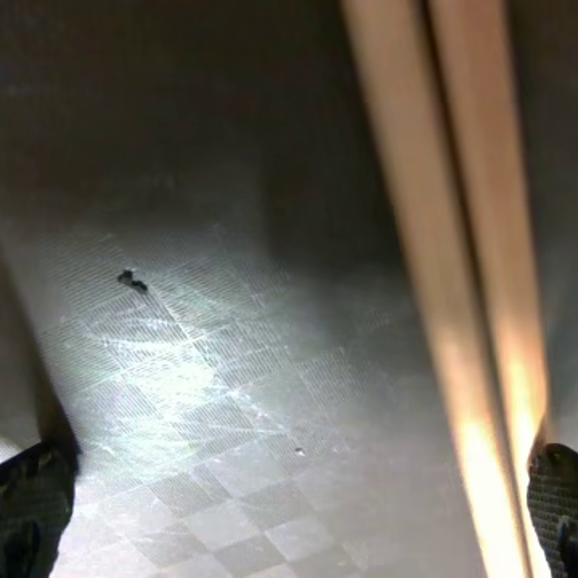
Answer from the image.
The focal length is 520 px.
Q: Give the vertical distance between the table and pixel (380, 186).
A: 0.000 metres
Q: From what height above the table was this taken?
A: 0.069 metres
